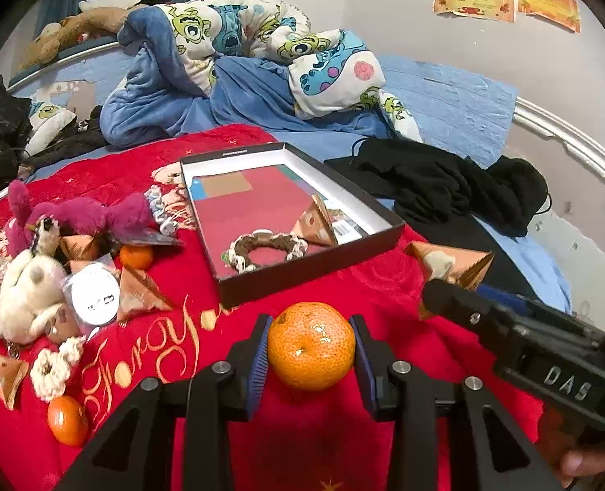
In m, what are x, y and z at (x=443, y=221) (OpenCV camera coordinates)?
(0.231, -0.041, 0.360)

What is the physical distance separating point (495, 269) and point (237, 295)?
0.332 meters

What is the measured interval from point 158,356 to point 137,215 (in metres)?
0.155

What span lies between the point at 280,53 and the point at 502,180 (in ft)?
2.967

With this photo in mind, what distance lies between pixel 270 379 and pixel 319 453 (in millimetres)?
62

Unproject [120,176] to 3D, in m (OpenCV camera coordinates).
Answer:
(-0.382, -0.148, 0.404)

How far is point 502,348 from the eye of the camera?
0.066m

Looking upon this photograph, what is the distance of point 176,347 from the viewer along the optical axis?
15.7cm

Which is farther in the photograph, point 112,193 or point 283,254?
point 112,193

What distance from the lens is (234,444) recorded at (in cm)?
11.3

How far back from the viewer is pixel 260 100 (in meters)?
0.754

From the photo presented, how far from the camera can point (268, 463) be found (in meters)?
0.105

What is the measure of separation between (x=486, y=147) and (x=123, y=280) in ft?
3.104

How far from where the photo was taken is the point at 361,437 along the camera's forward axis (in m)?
0.122

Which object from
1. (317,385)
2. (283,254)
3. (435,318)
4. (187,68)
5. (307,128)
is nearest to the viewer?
(317,385)

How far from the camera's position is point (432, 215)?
0.354 metres

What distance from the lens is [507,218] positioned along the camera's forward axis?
0.374 m

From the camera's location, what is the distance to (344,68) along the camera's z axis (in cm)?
69.0

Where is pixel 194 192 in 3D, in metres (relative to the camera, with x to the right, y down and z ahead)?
(-0.164, -0.082, 0.346)

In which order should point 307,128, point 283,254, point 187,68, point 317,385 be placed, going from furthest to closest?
point 307,128
point 187,68
point 283,254
point 317,385

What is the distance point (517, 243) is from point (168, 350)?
60.4 centimetres

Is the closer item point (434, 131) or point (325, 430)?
point (325, 430)

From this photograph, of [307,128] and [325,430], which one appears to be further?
[307,128]
